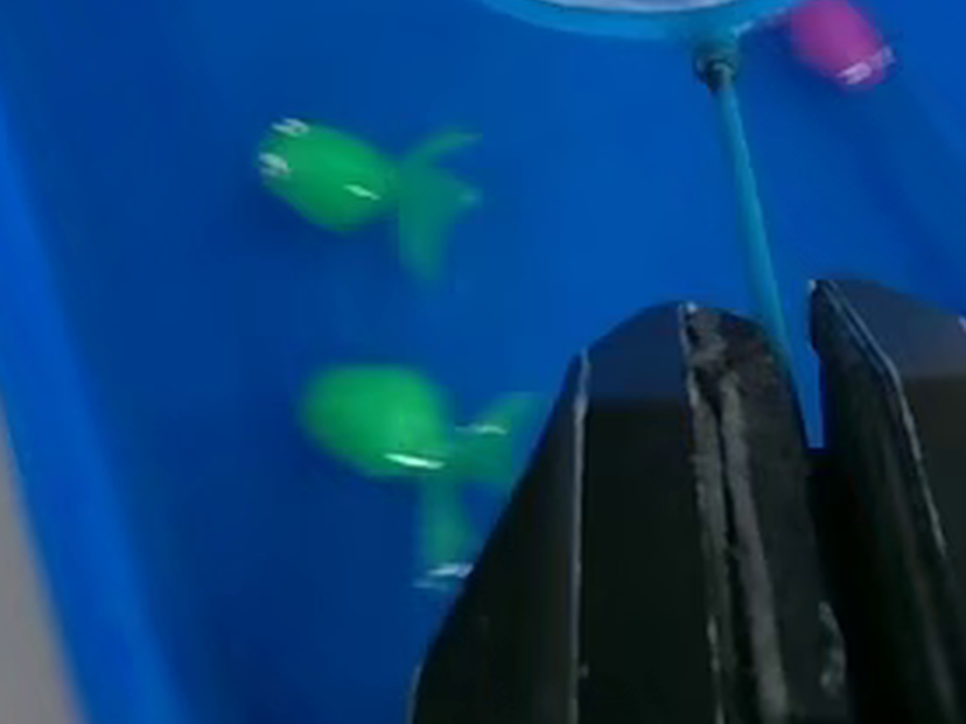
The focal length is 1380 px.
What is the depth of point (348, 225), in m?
0.23
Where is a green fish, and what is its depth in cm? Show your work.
Pixel: (334, 180)
Edges: (283, 123), (461, 213)
Apparent span = sqrt((461 - 283)^2 + (213 - 123)^2) = 199 px
Physical span: about 3.3 cm
Distance from the camera = focal length * physical span / apparent span = 1380 * 3.3 / 199 = 22.9 cm
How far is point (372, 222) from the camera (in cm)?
23.3
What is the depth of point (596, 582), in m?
0.06
